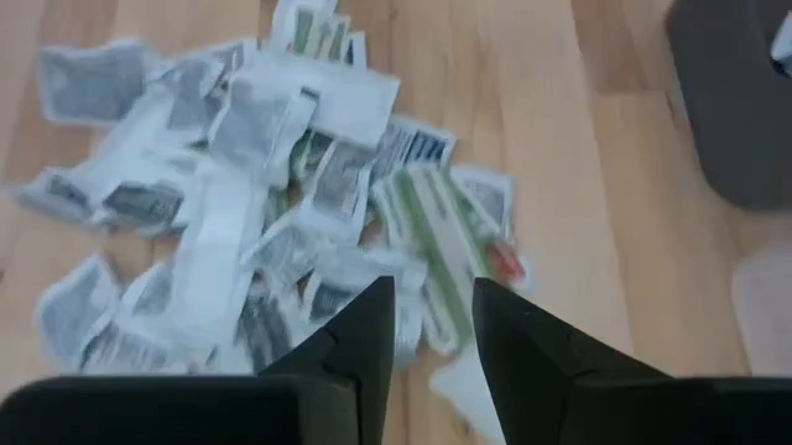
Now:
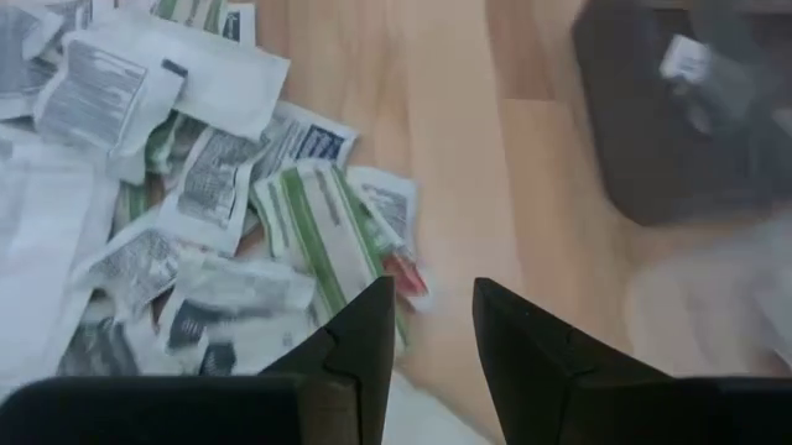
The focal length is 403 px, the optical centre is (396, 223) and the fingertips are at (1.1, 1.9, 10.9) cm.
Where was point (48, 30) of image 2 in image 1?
[215, 72]
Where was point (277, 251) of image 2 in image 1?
[393, 241]
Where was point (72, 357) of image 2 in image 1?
[243, 323]
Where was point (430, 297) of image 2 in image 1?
[527, 280]
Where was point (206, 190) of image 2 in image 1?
[334, 191]
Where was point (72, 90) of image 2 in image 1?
[234, 118]
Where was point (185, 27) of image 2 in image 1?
[314, 60]
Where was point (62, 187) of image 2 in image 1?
[229, 193]
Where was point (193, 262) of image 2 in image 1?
[326, 250]
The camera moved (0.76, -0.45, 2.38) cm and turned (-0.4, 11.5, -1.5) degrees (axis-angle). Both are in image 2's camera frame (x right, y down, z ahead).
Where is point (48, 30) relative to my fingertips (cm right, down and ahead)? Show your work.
Match in image 1: (215, 72)
Lens distortion: small
Corrected for the turn = (215, 72) rotated by (0.4, -11.5, 1.5) degrees = (111, 44)
Disparity in x = 111 − 48 = 63 px
Pixels from centre = 111 − 396 = -285 px
Depth = (focal length × move right − pixels from centre × move ahead) / disparity = (403 × 0.76 − (-285) × 2.38) / 63 = (306.28 − (-678.3)) / 63 = 984.58 / 63 = 15.6 cm
Right of the camera ≈ -13.6 cm
Down from the camera ≈ -7.6 cm
Offset = (right, down, depth) − fingertips = (-13.6, -7.6, 15.6) − (1.1, 1.9, 10.9) = (-14.7, -9.5, 4.7) cm
Would closing now pinch that exact spot? no
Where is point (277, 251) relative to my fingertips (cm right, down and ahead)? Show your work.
Match in image 1: (393, 241)
Lens distortion: small
Corrected for the turn = (393, 241) rotated by (0.4, -11.5, 1.5) degrees = (310, 237)
Disparity in x = 310 − 277 = 33 px
Pixels from centre = 310 − 396 = -86 px
Depth = (focal length × move right − pixels from centre × move ahead) / disparity = (403 × 0.76 − (-86) × 2.38) / 33 = (306.28 − (-204.68)) / 33 = 510.96 / 33 = 15.5 cm
Right of the camera = (x − centre x) × depth / focal length = (277 − 396) × 15.5 / 403 = -4.6 cm
Down from the camera = (y − centre y) × depth / focal length = (251 − 223) × 15.5 / 403 = 1.1 cm
Offset = (right, down, depth) − fingertips = (-4.6, 1.1, 15.5) − (1.1, 1.9, 10.9) = (-5.7, -0.8, 4.6) cm
Would closing now pinch that exact spot? no
